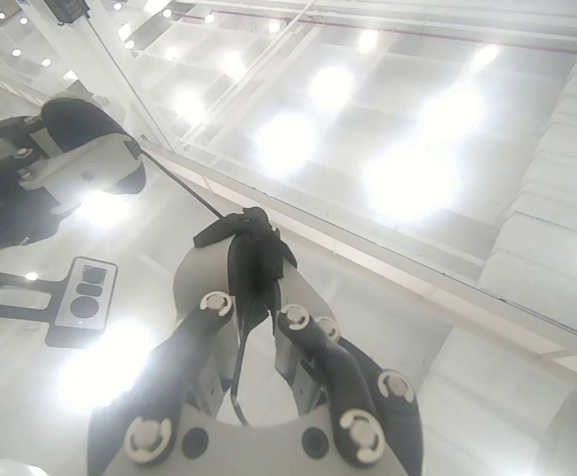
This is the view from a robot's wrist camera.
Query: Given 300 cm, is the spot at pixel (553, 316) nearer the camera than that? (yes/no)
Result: No
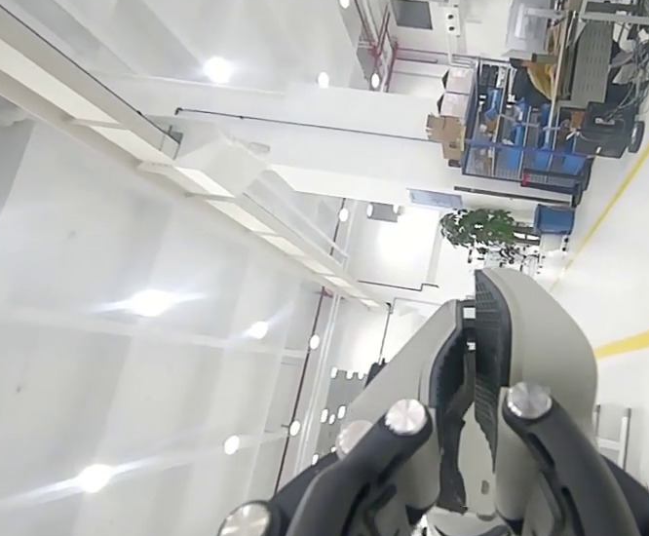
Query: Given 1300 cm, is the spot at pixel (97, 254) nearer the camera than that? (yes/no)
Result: Yes
